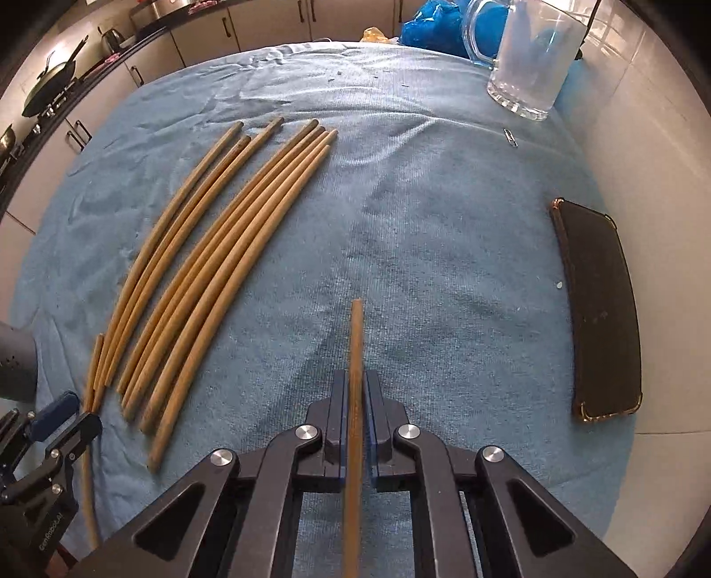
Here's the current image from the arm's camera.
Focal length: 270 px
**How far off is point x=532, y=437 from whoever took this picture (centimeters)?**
Roughly 11.5 cm.

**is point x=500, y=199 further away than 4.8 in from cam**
Yes.

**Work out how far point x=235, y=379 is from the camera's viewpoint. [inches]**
Roughly 5.1 in.

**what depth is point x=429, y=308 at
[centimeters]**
Roughly 13.8 cm.

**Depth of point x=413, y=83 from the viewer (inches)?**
Roughly 8.1 in.

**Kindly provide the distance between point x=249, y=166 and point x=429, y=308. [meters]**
Roughly 0.156 m.

